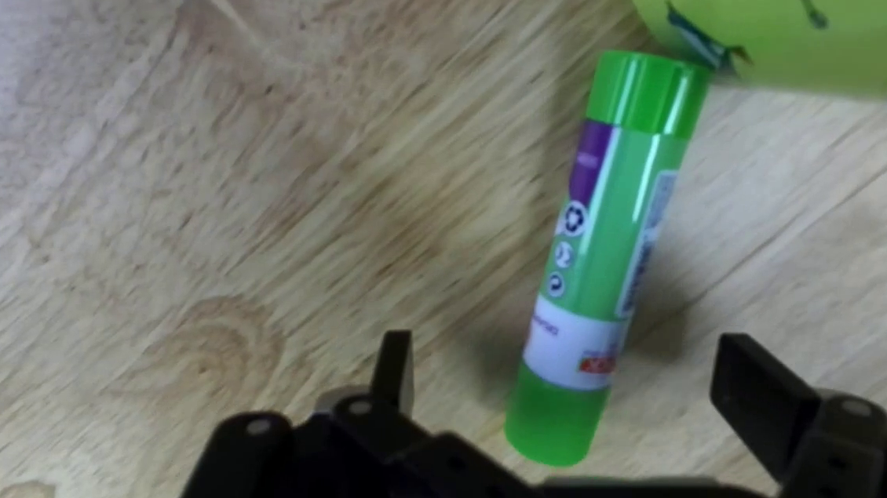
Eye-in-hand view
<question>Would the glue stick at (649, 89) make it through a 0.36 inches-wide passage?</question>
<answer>no</answer>
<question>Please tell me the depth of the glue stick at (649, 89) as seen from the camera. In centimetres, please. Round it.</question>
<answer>approximately 12 centimetres</answer>
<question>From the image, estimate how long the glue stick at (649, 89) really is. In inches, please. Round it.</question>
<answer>approximately 4 inches</answer>
